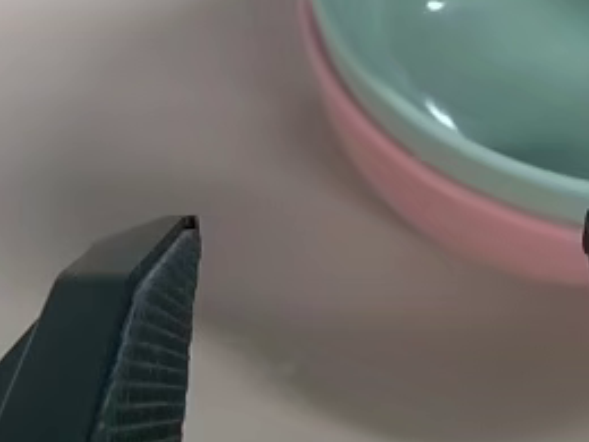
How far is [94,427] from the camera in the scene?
0.212ft

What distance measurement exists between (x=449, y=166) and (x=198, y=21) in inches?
5.09

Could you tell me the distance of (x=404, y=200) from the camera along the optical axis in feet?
0.61

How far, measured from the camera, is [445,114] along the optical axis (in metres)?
0.24

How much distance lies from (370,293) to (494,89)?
2.81 inches

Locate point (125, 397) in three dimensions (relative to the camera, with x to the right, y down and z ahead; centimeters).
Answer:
(-1.3, 1.4, 7.0)

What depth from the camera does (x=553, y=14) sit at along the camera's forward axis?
25.4 cm

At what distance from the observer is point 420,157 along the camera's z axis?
171mm

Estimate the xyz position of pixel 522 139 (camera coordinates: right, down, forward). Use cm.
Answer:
(6.1, -2.2, 23.7)

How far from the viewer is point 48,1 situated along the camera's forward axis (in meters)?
0.28

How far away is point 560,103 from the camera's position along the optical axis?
0.24m

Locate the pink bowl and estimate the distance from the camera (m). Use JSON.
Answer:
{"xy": [494, 211], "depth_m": 0.167}

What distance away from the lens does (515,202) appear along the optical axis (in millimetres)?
163
